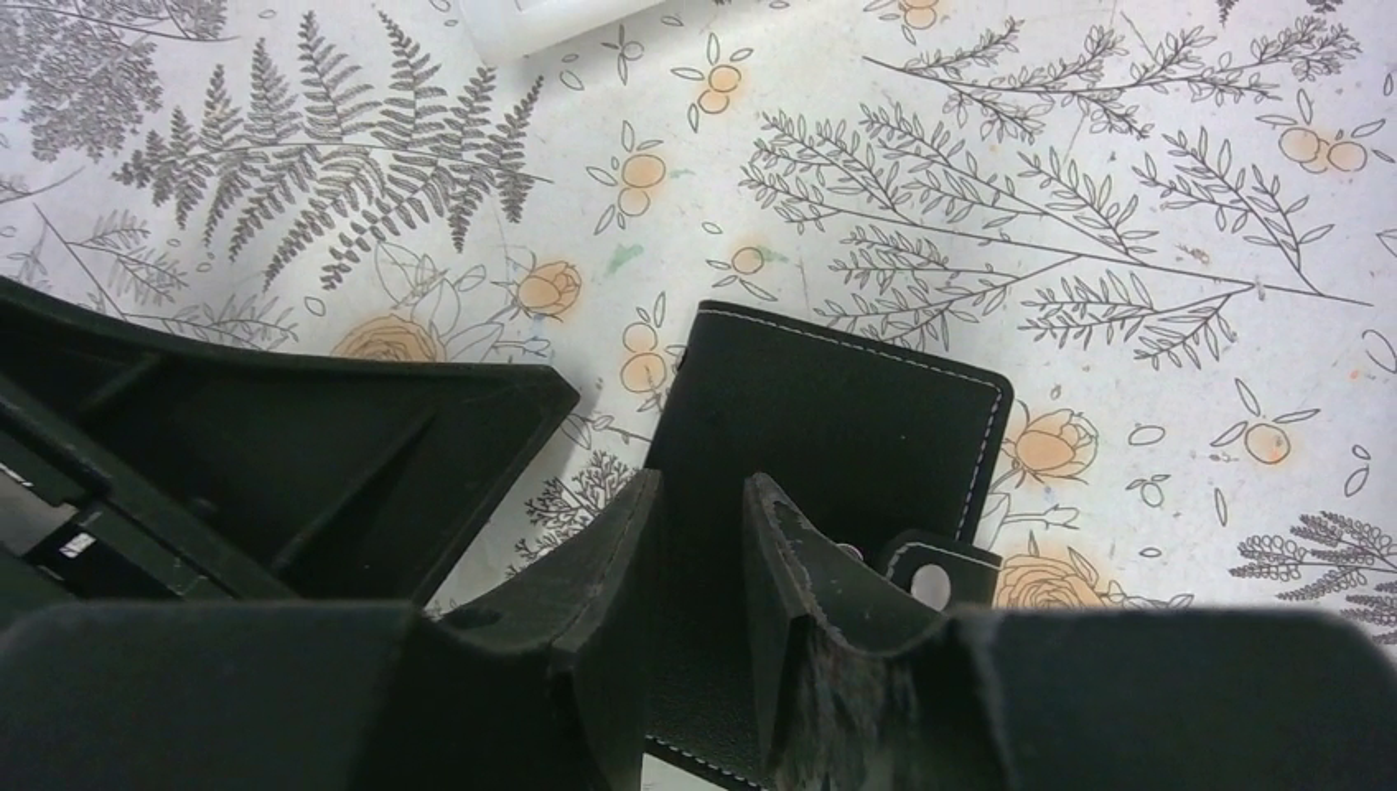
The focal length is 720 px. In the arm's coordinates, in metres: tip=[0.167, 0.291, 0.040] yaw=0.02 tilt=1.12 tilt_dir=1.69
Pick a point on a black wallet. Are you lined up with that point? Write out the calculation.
Black wallet: at (841, 412)
Going straight down, the gripper lands at: (723, 503)
Offset right in the picture ≈ 0.029 m
Offset up in the picture ≈ 0.020 m
Picture right, in the arm's axes = (cos(yaw), sin(yaw)) = (cos(0.02), sin(0.02)) = (1.000, 0.020)
Picture up, in the arm's axes = (-sin(yaw), cos(yaw)) = (-0.020, 1.000)
Move = offset right · picture right + offset up · picture up = 0.029 · (1.000, 0.020) + 0.020 · (-0.020, 1.000) = (0.029, 0.021) m
Goal = tip + move = (0.167, 0.291) + (0.029, 0.021) = (0.196, 0.312) m
Length of the move = √(0.029² + 0.021²) = 0.036 m
Lined up (within 0.02 m)? 0.036 ≥ 0.02, so no
